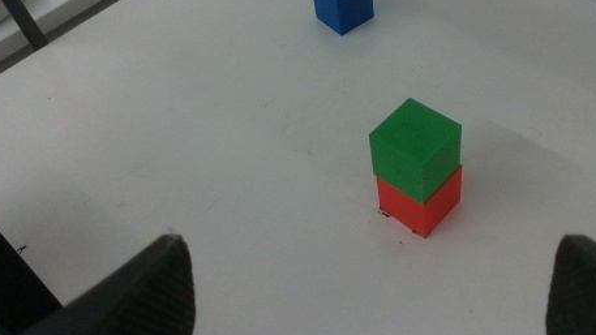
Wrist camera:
Question: Sideways distance, fingertips to the green cube at column 415, row 138?
Answer: right by 50mm

Question: If the hand keeps moving straight where it points, how far until the fingertips are level with the green cube at column 415, row 138?
Answer: roughly 306mm

